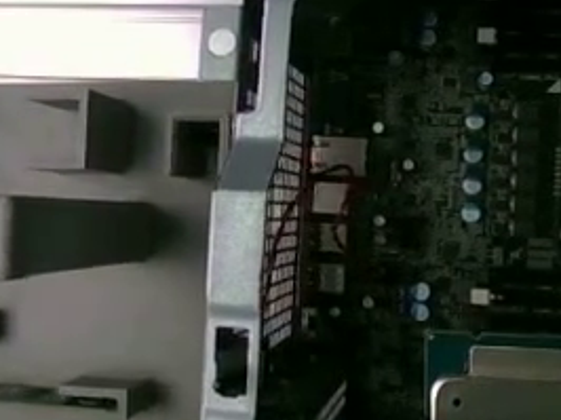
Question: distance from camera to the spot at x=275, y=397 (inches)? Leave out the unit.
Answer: 11.3

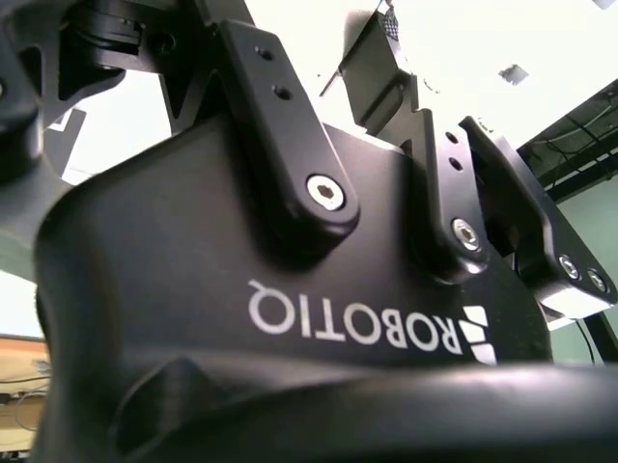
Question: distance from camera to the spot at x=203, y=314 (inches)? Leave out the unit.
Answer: 2.4

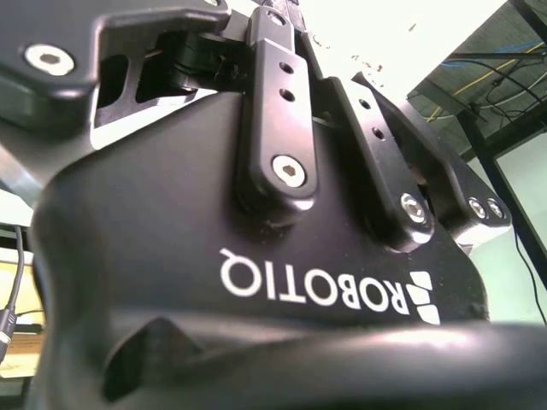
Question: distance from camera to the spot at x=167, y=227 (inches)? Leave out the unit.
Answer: 2.5

